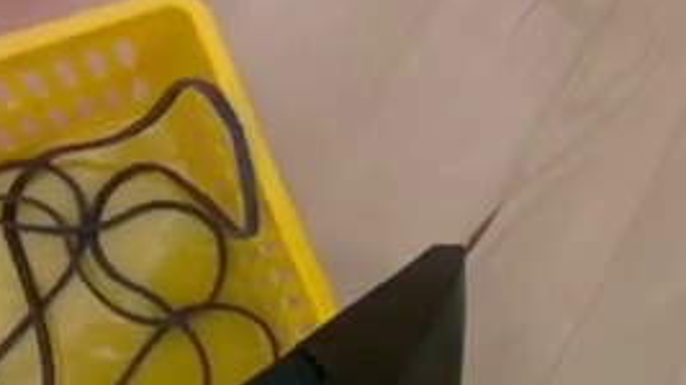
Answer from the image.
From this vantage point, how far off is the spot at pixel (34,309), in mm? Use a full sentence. Measured from the camera, the spot at pixel (34,309) is 234 mm away.
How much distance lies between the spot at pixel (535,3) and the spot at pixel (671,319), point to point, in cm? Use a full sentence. The spot at pixel (535,3) and the spot at pixel (671,319) are 11.4 cm apart.
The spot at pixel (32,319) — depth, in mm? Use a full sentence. The spot at pixel (32,319) has a depth from the camera of 234 mm.
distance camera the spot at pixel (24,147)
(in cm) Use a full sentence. The spot at pixel (24,147) sits 23.3 cm from the camera.
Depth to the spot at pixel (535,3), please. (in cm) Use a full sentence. Relative to the camera, the spot at pixel (535,3) sits at a depth of 26.9 cm.
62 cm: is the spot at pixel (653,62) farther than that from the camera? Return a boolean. false
